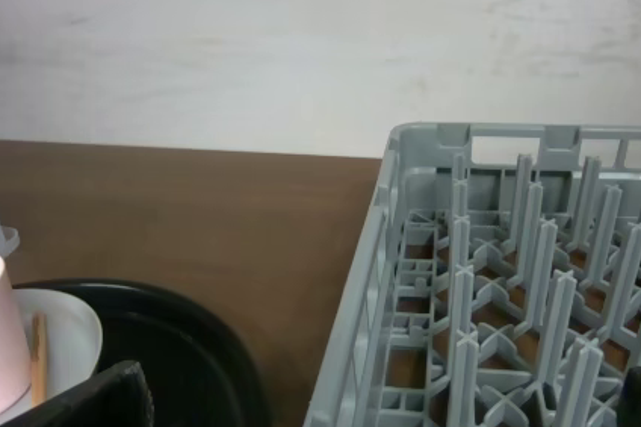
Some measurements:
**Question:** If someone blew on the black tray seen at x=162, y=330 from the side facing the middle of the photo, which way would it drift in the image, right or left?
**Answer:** left

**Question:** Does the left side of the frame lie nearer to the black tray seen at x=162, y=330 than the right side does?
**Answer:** yes

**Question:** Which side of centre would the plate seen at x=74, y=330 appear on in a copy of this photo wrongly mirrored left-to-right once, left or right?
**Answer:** right

